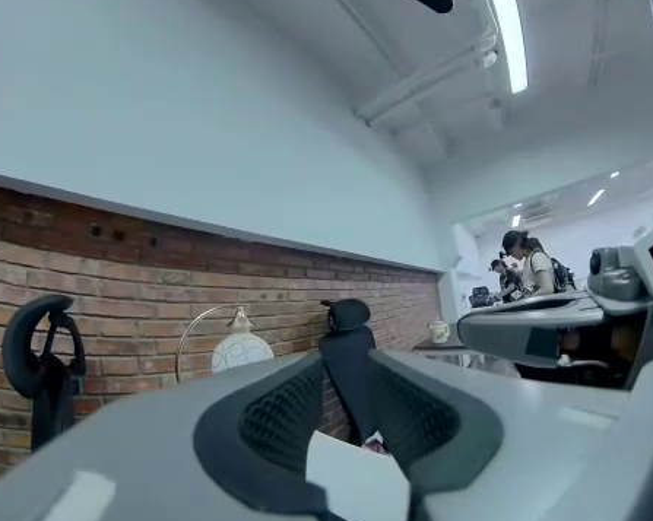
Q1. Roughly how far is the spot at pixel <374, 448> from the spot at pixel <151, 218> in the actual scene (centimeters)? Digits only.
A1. 109.3

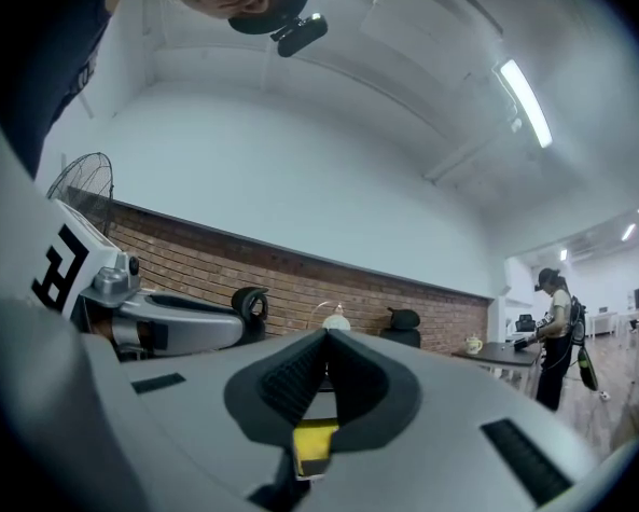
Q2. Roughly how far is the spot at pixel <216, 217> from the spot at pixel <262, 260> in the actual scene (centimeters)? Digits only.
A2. 40.0

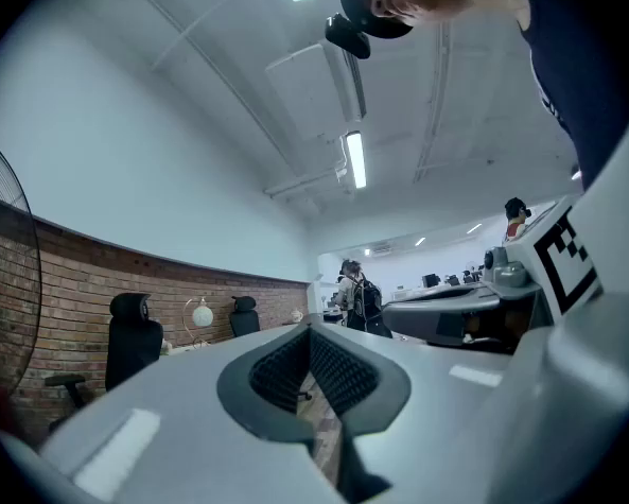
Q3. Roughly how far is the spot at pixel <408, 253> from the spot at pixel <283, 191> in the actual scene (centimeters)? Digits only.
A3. 538.4

